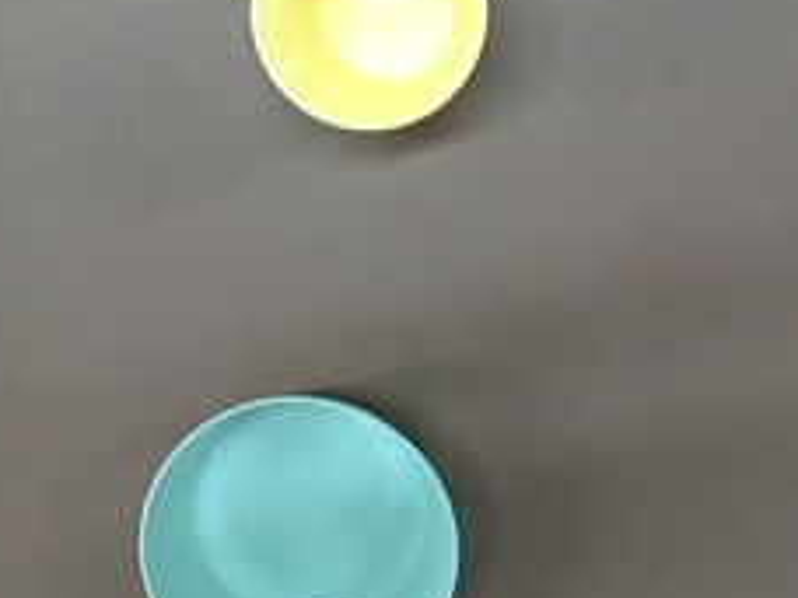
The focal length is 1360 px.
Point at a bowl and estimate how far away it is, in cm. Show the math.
Position in the image: (299, 526)
Opposite edges: (141, 549), (456, 549)
Size in the image = 456 - 141 = 315 px
True size ≈ 12.3 cm
Depth = focal length * true size / size in the image = 1360 * 12.3 / 315 = 53.1 cm
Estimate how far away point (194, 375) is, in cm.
54.3
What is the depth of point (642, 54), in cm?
51.4
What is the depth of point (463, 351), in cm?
53.8
